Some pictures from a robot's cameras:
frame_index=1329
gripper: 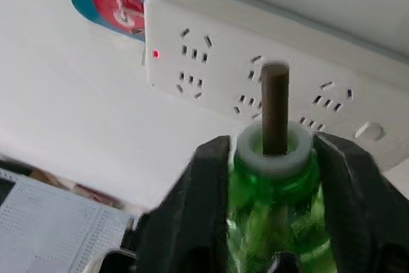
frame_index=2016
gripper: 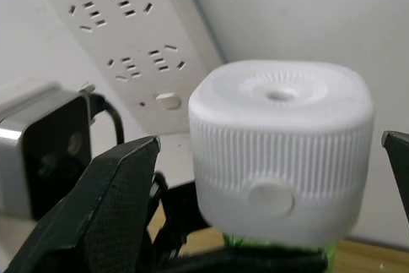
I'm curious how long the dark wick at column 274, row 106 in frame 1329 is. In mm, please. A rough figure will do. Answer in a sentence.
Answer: In the real world, the longest dimension of the dark wick at column 274, row 106 in frame 1329 is about 25 millimeters.
